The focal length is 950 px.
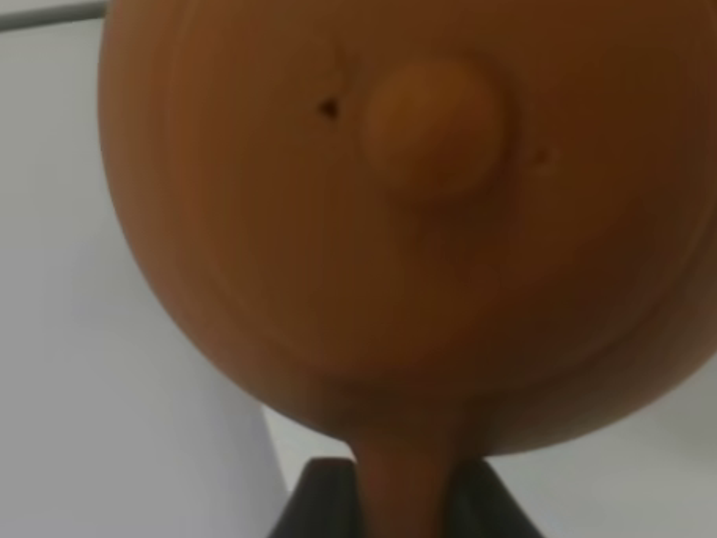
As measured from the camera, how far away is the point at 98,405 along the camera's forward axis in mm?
241

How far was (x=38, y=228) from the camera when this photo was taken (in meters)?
0.239

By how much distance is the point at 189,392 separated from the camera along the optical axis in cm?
24.3

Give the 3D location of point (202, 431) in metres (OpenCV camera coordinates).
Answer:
(-0.039, 0.041, 0.243)

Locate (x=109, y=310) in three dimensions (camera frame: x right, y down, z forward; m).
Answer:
(-0.062, 0.010, 0.241)

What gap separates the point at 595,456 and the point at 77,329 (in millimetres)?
128

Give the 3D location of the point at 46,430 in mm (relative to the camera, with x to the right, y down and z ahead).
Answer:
(-77, 40, 240)

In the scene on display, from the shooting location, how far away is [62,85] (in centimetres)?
23.8

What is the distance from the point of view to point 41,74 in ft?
0.775

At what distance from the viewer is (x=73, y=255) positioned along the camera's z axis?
0.240 metres

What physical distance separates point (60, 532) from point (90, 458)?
0.063ft

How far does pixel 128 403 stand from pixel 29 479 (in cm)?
3.0

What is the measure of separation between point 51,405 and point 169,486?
3.5cm

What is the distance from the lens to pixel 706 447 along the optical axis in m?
0.186

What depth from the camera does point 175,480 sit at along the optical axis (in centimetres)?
24.4

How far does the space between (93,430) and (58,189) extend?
0.060 meters

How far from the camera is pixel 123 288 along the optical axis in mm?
242
